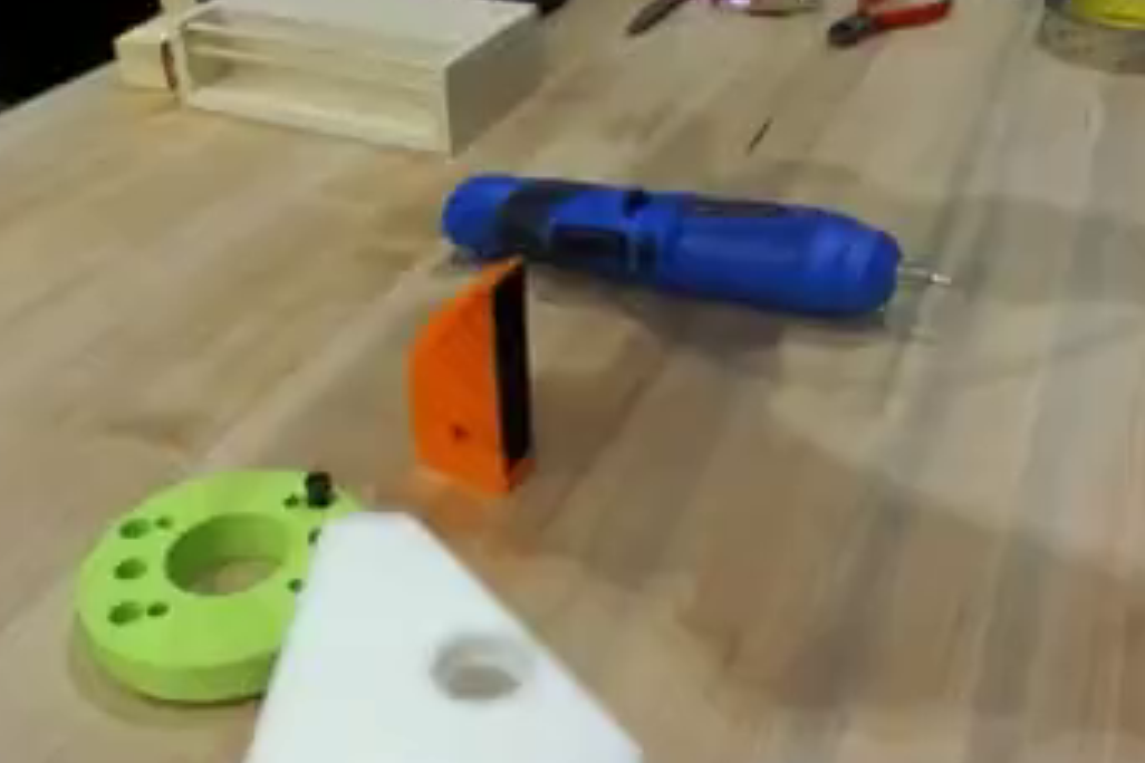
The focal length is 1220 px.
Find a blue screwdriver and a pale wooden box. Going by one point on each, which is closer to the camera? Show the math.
Blue screwdriver: pixel (771, 256), depth ~ 51.0 cm
Pale wooden box: pixel (386, 65), depth ~ 67.0 cm
Compare the depths: 51.0 < 67.0
Closer to the camera: blue screwdriver
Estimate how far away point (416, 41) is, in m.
0.68
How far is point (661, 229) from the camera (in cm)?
52.4
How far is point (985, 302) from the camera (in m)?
0.55
